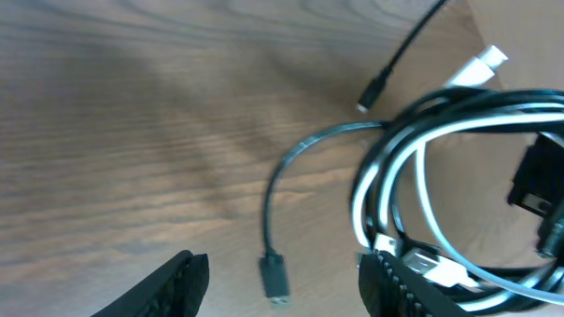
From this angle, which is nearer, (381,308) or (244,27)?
(381,308)

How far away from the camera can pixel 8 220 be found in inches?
8.46

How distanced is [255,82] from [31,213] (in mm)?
241

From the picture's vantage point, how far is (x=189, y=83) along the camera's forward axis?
313 millimetres

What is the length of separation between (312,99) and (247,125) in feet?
0.346

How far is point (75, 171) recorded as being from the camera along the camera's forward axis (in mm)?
243

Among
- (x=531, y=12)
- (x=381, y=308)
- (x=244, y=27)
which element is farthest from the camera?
(x=531, y=12)

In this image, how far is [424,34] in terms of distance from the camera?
23.44 inches

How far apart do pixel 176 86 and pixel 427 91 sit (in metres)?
0.440

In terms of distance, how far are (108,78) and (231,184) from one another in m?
0.148

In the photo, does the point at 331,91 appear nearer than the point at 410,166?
Yes

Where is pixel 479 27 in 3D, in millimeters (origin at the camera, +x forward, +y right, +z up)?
(737, 487, 323)

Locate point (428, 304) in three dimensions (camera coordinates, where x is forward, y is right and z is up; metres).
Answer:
(0.062, 0.030, -0.030)

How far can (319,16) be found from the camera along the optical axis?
44.8 cm

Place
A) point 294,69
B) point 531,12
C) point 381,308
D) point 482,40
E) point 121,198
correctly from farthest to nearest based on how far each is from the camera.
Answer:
1. point 482,40
2. point 531,12
3. point 294,69
4. point 121,198
5. point 381,308

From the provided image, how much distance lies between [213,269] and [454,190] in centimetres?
42.3

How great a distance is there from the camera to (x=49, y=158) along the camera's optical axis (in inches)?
9.31

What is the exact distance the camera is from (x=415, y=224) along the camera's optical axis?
1.417 feet

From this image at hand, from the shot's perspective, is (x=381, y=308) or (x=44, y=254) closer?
(x=381, y=308)

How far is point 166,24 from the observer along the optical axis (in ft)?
1.042

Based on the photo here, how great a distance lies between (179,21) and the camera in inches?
12.84

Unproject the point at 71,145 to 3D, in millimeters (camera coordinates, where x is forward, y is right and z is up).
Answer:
(246, -171, 10)

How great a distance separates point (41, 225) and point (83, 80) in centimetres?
12.4
